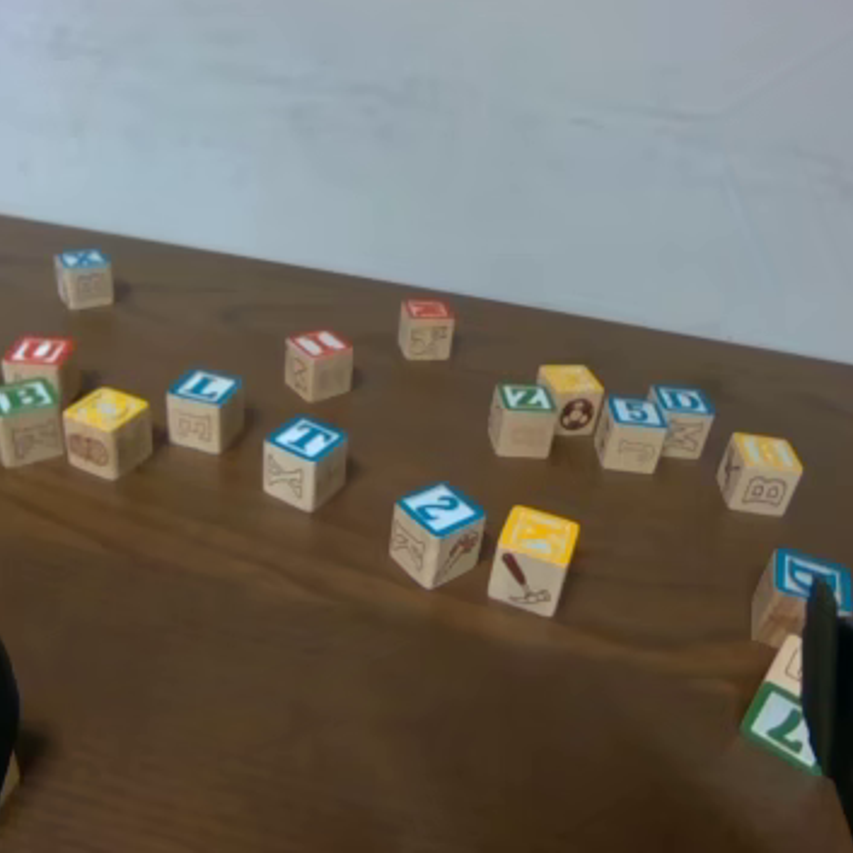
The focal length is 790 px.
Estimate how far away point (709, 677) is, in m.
0.317
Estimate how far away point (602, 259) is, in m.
0.584
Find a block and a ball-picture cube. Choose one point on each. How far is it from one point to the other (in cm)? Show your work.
Block: at (440, 518), depth ≈ 33.7 cm
Ball-picture cube: at (204, 402), depth ≈ 39.4 cm
Offset across the image ≈ 12.6 cm
Depth offset = 39.4 − 33.7 = 5.7 cm
Distance = √(offset across the image² + depth offset²) = √(12.6² + 5.7²) = 13.8 cm
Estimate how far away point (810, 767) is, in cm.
28.3
